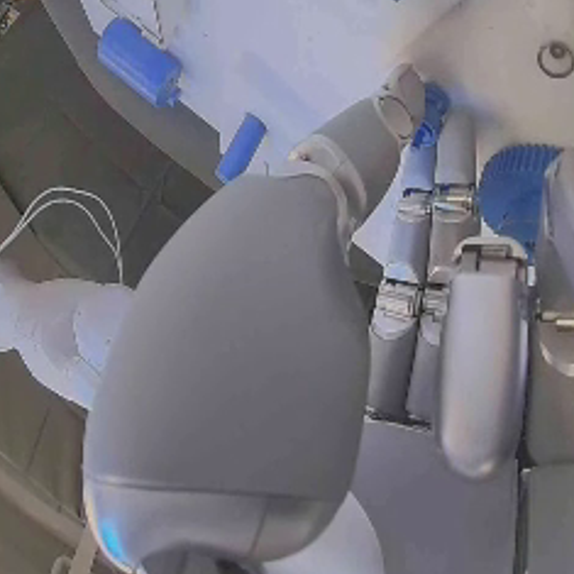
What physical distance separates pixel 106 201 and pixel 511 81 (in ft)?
4.922

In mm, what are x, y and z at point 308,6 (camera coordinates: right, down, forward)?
(6, -82, 105)

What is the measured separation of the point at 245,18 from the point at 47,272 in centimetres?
146.6

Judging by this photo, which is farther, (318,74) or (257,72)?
(257,72)

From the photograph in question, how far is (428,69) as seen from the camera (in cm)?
10.1

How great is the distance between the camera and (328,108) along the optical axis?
0.526 ft

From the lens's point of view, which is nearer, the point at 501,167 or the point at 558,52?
the point at 558,52

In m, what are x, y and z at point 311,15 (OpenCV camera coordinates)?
(0.007, -0.082, 0.109)

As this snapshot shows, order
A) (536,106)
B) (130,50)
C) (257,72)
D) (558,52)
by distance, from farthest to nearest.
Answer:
(130,50) → (257,72) → (536,106) → (558,52)

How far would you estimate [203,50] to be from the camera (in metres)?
0.190

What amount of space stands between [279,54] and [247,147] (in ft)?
0.208

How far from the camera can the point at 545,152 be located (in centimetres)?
9.4

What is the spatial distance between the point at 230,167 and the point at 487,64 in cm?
15.6

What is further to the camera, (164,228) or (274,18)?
(164,228)

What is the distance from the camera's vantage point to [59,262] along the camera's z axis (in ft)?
4.119

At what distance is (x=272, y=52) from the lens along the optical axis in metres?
0.148

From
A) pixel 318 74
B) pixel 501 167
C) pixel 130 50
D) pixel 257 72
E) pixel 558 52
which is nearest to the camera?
pixel 558 52

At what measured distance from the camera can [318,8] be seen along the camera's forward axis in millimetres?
102

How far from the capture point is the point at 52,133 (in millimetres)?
1237

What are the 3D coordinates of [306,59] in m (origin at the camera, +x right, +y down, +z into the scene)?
(0.007, -0.082, 0.137)

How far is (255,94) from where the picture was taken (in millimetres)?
199

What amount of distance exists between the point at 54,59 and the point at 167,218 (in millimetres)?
752

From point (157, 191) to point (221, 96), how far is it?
4.176ft
